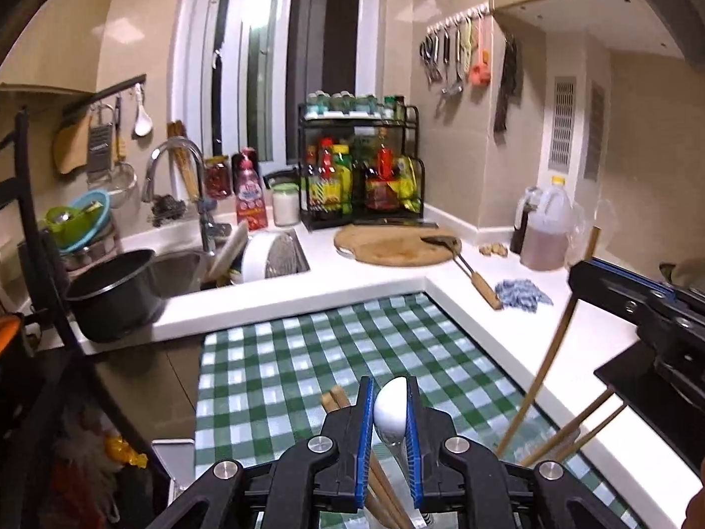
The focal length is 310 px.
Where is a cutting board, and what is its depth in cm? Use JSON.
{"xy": [393, 245], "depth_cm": 77.3}
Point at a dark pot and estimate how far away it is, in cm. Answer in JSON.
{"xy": [129, 300], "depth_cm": 40.0}
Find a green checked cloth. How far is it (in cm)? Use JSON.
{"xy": [265, 374], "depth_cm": 46.4}
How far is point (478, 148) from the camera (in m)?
0.720
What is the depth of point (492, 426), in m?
0.392
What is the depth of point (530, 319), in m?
0.531
